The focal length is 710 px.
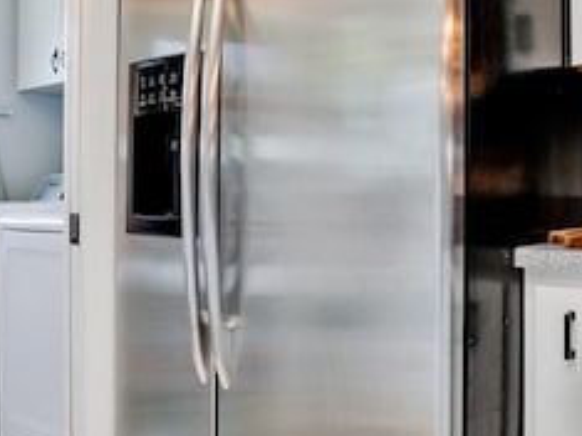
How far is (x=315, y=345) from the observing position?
1.38 m

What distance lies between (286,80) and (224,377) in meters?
0.63

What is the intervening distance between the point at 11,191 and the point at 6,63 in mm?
594

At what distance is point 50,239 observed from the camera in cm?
233

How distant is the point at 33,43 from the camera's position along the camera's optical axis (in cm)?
338

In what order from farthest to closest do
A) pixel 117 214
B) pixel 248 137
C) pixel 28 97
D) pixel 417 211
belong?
pixel 28 97 > pixel 117 214 > pixel 248 137 > pixel 417 211

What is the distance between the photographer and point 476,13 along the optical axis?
49.5 inches

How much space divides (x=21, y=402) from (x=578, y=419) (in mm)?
1805

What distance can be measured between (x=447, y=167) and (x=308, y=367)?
49cm

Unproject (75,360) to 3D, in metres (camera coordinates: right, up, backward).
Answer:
(-0.52, -0.35, -1.91)

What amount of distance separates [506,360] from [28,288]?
5.31 feet

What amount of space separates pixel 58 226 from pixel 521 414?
4.85ft

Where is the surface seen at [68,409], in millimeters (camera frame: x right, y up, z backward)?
(-543, -480, -1930)

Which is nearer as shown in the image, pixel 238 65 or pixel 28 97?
pixel 238 65

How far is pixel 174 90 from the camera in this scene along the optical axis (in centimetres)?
171

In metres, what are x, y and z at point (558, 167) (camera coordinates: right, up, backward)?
(0.65, 0.12, -1.62)

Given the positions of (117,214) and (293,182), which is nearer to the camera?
(293,182)

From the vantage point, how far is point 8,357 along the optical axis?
253 centimetres

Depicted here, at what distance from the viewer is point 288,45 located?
1.43 m

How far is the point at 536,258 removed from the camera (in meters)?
1.36

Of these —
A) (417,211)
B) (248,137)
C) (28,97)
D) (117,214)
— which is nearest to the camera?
(417,211)

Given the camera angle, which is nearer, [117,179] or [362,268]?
[362,268]

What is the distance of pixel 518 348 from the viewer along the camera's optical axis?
1.44 meters
